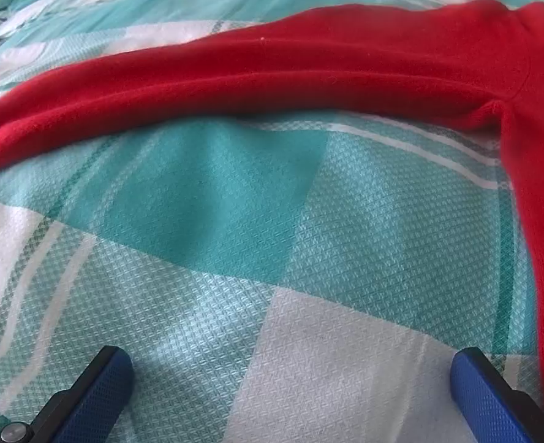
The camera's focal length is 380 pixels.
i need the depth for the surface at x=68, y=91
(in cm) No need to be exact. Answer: 18 centimetres
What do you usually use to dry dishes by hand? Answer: A dish towel
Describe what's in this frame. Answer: A red piece of fabric lies across a teal and white checked cloth, with two blue-and-black gripper fingertips at the bottom corners.
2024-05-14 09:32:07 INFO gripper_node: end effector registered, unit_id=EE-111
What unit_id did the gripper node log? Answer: EE-111
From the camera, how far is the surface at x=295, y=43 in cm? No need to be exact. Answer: 18 centimetres
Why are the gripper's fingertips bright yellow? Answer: They aren't yellow; they're blue and black.
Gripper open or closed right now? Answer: It's open, with the two fingers wide apart.
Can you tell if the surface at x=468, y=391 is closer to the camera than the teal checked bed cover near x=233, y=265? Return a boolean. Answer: true
